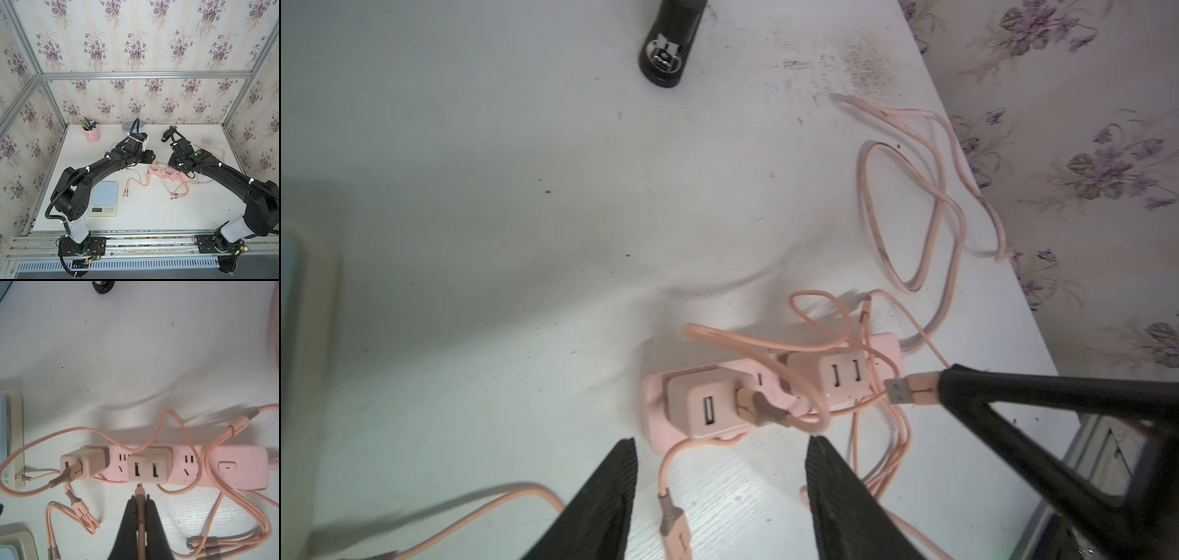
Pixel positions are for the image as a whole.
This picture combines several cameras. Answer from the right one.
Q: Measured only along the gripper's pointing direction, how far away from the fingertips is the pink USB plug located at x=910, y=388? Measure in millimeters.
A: approx. 58 mm
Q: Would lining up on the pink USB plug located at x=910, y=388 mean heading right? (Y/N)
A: Y
